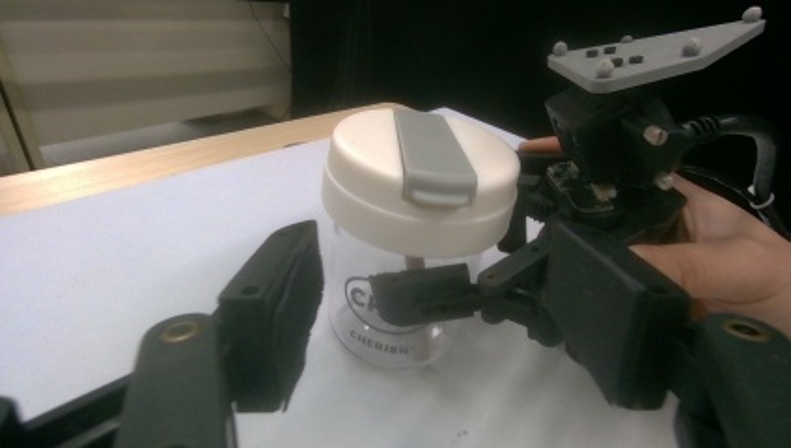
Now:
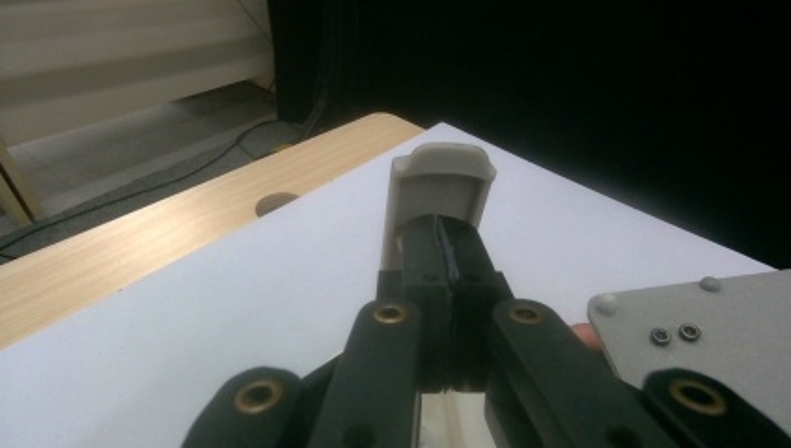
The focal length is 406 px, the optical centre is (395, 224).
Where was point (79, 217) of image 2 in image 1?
hidden
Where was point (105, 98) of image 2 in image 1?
[130, 109]
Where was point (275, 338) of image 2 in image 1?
[297, 215]
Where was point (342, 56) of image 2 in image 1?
[352, 85]
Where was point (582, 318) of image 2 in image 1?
hidden
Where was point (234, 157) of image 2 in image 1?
hidden
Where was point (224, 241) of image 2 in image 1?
[255, 157]
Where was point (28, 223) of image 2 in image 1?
hidden
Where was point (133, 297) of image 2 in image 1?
[179, 180]
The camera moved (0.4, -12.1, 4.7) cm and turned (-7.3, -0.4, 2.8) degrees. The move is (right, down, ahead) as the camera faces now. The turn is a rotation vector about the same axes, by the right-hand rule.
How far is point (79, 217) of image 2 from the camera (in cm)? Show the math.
In image 1: hidden, so can't triangulate
Estimated depth ~ 129.8 cm
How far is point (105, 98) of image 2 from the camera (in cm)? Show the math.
In image 1: (130, 109)
Lens distortion: small
Without the rotation = (130, 109) rotated by (7.3, 0.4, -2.8) degrees = (116, 65)
Disparity in y = 65 - 98 = -33 px
Pixels from centre = 65 - 224 = -159 px
Depth = (focal length * move down - pixels from centre * move ahead) / disparity = (406 * (-12.1) - (-159) * 4.7) / (-33) = (-4912.6 - (-747.3)) / (-33) = -4165.3 / (-33) = 126.2 cm
